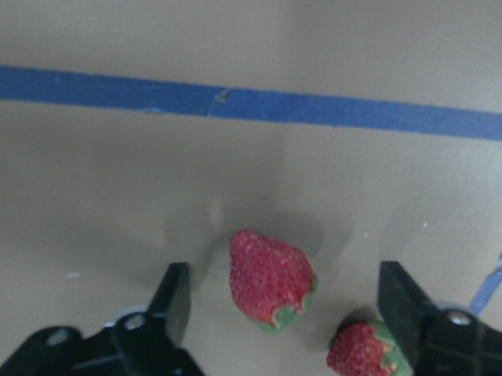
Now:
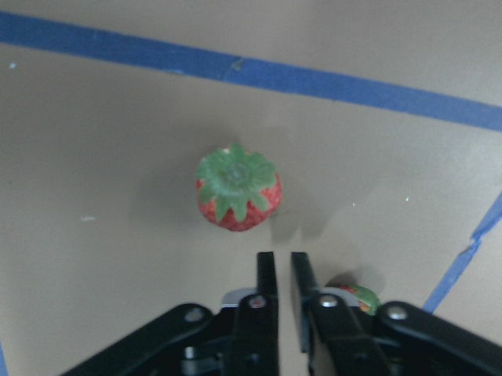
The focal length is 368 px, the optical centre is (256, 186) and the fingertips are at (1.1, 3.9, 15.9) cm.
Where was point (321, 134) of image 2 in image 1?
[323, 163]
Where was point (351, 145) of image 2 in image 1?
[359, 172]
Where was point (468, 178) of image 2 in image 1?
[492, 197]
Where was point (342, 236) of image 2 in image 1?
[356, 270]
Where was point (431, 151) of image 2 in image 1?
[449, 171]
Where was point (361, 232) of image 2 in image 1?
[376, 263]
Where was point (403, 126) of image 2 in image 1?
[415, 147]
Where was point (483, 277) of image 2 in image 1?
out of view
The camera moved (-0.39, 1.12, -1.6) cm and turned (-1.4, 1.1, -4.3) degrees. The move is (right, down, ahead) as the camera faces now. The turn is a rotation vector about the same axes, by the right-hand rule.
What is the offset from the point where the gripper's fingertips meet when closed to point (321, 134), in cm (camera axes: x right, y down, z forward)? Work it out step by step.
In image 1: (323, 163)
Lens distortion: small
Without the rotation = (323, 163) rotated by (1.4, -1.1, 4.3) degrees = (318, 159)
Disparity in y = 159 - 134 = 25 px
Pixels from centre = 159 - 186 = -27 px
Depth = (focal length × move down - pixels from centre × move ahead) / disparity = (368 × 1.12 - (-27) × (-1.6)) / 25 = (412.16 - 43.2) / 25 = 368.96 / 25 = 14.8 cm
Right of the camera = (x - centre x) × depth / focal length = (321 - 256) × 14.8 / 368 = 2.6 cm
Down from the camera = (y - centre y) × depth / focal length = (134 - 186) × 14.8 / 368 = -2.1 cm
Offset = (right, down, depth) - fingertips = (2.6, -2.1, 14.8) - (1.1, 3.9, 15.9) = (1.5, -6.0, -1.1) cm
If I closed now, would that point be between the fingertips? no
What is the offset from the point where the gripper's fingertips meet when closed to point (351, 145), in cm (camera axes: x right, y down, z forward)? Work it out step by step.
In image 1: (359, 172)
Lens distortion: small
Without the rotation = (359, 172) rotated by (1.4, -1.1, 4.3) degrees = (353, 171)
Disparity in y = 171 - 145 = 26 px
Pixels from centre = 171 - 186 = -15 px
Depth = (focal length × move down - pixels from centre × move ahead) / disparity = (368 × 1.12 - (-15) × (-1.6)) / 26 = (412.16 - 24) / 26 = 388.16 / 26 = 14.9 cm
Right of the camera = (x - centre x) × depth / focal length = (351 - 256) × 14.9 / 368 = 3.8 cm
Down from the camera = (y - centre y) × depth / focal length = (145 - 186) × 14.9 / 368 = -1.7 cm
Offset = (right, down, depth) - fingertips = (3.8, -1.7, 14.9) - (1.1, 3.9, 15.9) = (2.7, -5.6, -1.0) cm
If I closed now, would that point be between the fingertips? no
